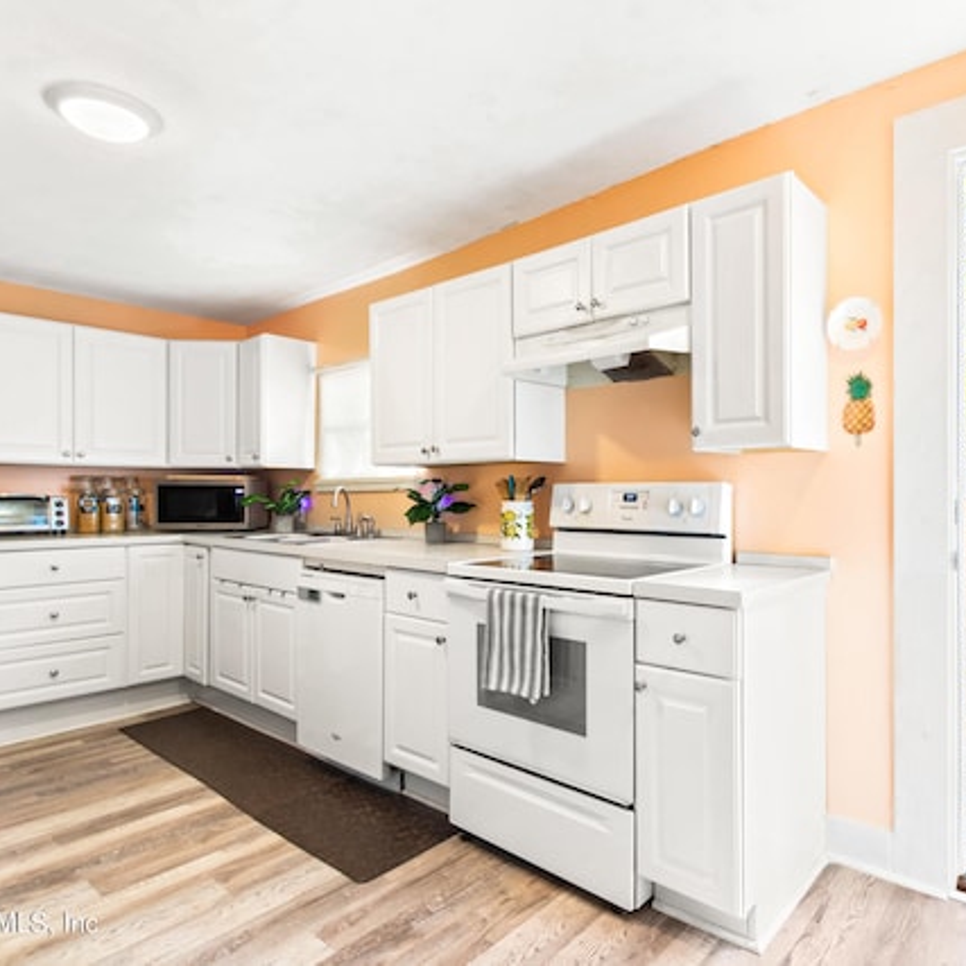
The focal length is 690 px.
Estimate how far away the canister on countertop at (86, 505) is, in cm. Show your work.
Edge pixels: (87, 476), (88, 534)
Actual size ≈ 35.2 cm
Apparent size = √((88 - 87)² + (534 - 476)²) = 58 px
Distance from the camera = focal length × actual size / apparent size = 690 × 35.2 / 58 = 418.8 cm
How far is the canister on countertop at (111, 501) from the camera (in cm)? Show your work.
Edge pixels: (110, 477), (112, 533)
Actual size ≈ 34.9 cm
Apparent size = √((112 - 110)² + (533 - 477)²) = 56 px
Distance from the camera = focal length × actual size / apparent size = 690 × 34.9 / 56 = 430.0 cm
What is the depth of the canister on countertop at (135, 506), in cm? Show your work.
Edge pixels: (134, 476), (135, 530)
Actual size ≈ 34.6 cm
Apparent size = √((135 - 134)² + (530 - 476)²) = 54 px
Distance from the camera = focal length × actual size / apparent size = 690 × 34.6 / 54 = 442.1 cm
